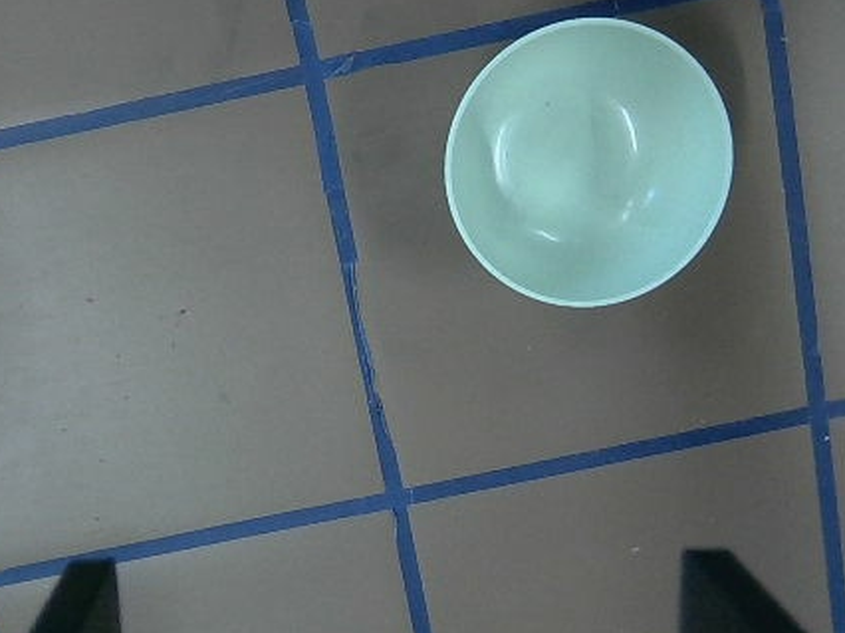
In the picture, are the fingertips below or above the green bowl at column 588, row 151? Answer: Below.
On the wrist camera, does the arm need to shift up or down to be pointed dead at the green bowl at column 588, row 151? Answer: Up.
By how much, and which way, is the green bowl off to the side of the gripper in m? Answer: 0.124 metres right.
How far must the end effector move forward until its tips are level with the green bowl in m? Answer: 0.332 metres.
